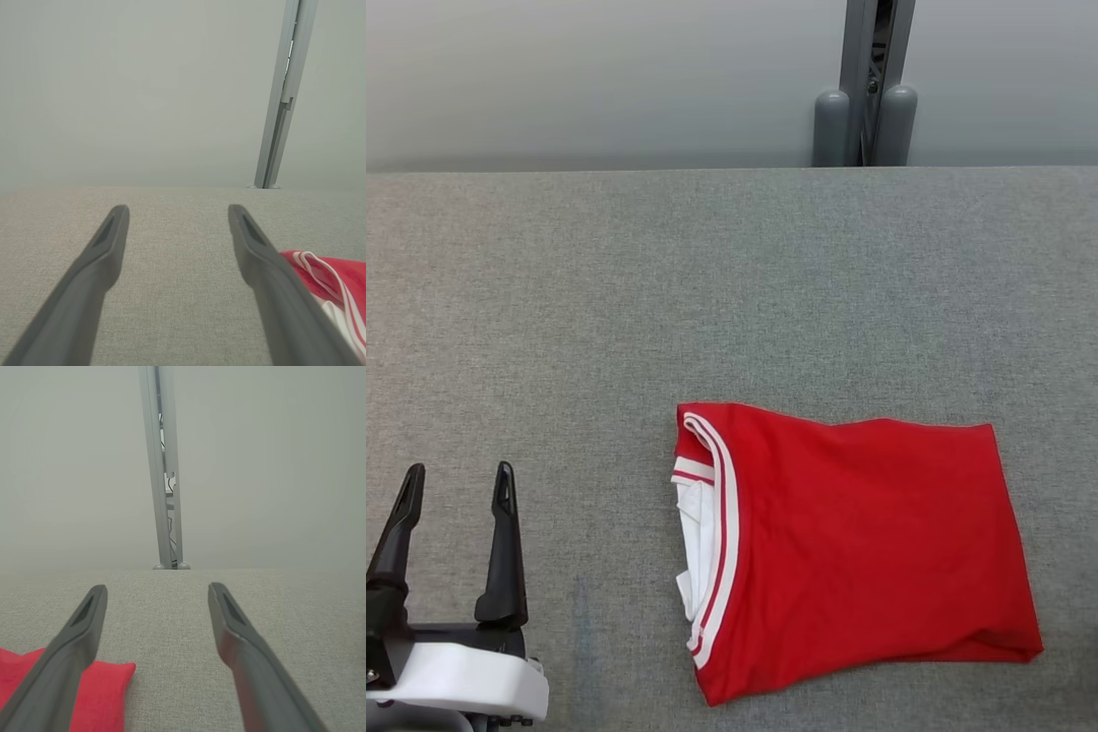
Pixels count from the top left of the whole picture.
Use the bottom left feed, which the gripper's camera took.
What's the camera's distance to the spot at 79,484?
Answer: about 0.664m
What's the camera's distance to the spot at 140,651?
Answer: about 0.263m
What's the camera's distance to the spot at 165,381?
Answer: about 0.568m
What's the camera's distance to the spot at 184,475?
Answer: about 0.652m
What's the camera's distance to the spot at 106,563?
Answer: about 0.759m
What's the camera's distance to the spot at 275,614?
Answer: about 0.325m
